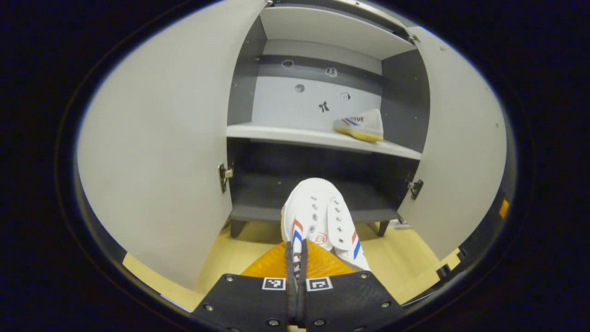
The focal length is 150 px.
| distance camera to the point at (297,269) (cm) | 8.1 |
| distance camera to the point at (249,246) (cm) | 29.0 |
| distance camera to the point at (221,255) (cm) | 24.3 |
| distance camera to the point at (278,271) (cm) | 7.4 |
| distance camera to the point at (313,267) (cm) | 7.8 |
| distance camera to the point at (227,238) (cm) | 29.9 |
